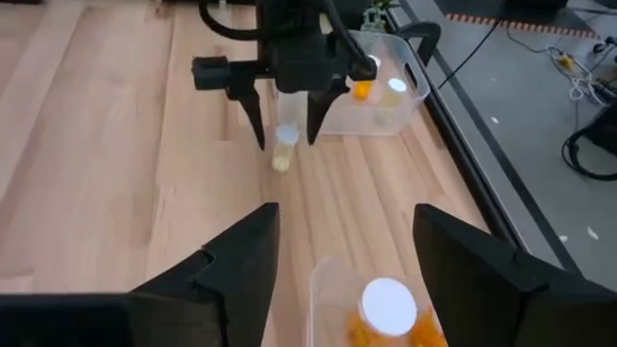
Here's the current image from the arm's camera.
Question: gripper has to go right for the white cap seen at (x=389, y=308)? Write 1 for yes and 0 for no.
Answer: 1

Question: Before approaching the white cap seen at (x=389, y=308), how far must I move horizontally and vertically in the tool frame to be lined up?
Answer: 4.5 cm right, 15.5 cm down

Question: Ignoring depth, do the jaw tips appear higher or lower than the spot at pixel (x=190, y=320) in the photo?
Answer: higher

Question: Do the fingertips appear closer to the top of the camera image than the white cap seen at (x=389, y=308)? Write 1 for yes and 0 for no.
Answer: 1

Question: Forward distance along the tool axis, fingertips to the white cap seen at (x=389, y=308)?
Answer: 12.7 cm

